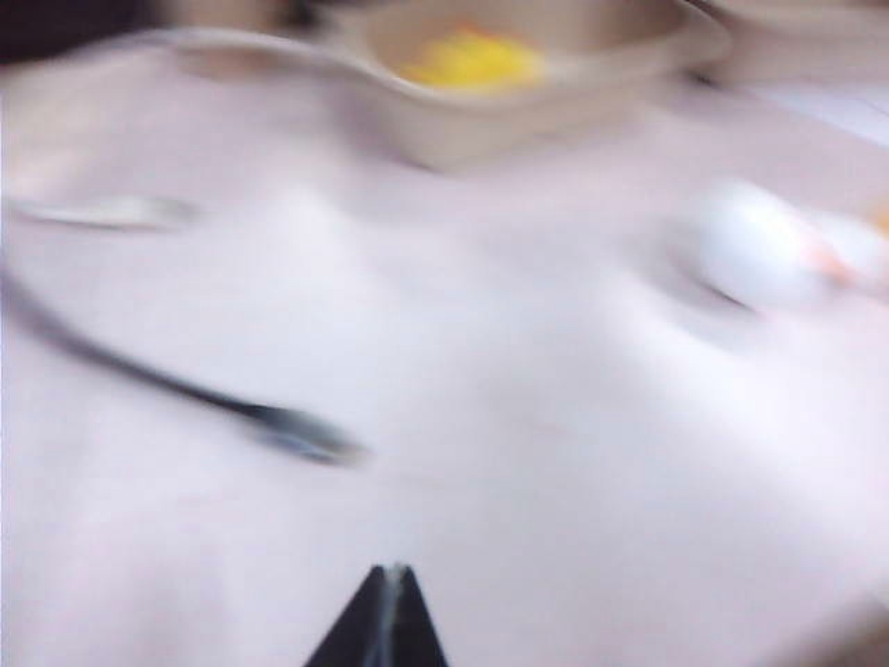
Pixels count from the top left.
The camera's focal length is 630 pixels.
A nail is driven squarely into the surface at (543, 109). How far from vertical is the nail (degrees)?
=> 70
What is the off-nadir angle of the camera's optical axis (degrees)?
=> 42
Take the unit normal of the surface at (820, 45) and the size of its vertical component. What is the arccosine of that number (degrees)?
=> 73
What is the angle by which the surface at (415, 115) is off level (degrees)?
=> 73
